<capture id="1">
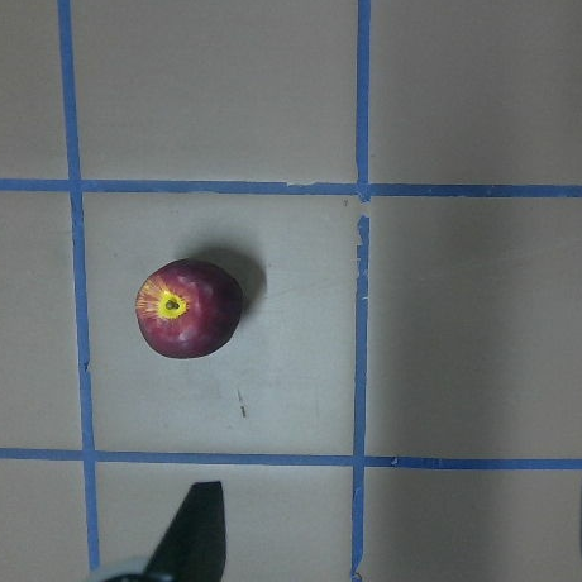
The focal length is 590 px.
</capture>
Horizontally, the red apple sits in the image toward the left.
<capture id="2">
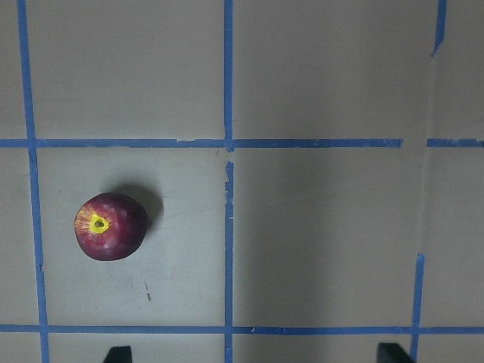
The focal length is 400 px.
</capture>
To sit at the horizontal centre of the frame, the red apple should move right.
